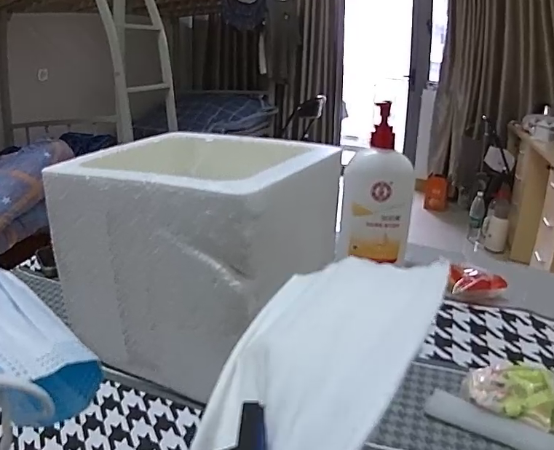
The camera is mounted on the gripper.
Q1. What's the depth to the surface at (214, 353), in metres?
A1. 0.277m

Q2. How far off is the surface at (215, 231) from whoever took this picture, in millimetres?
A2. 248mm

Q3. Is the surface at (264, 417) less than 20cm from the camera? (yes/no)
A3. yes

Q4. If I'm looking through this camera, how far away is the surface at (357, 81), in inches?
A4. 150.1in

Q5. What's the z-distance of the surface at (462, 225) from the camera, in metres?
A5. 2.965m

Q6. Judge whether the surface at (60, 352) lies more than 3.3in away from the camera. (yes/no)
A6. yes

